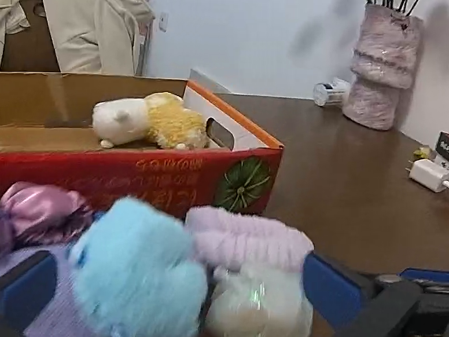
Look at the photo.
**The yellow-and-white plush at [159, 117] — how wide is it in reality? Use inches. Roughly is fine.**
about 2 inches

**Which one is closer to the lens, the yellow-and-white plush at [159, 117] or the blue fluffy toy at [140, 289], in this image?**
the blue fluffy toy

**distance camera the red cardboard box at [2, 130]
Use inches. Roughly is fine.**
about 19 inches

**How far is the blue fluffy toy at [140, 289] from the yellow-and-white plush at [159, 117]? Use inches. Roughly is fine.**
about 12 inches

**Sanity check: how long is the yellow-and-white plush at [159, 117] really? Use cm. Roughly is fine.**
about 13 centimeters

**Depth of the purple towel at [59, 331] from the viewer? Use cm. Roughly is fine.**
about 21 centimeters

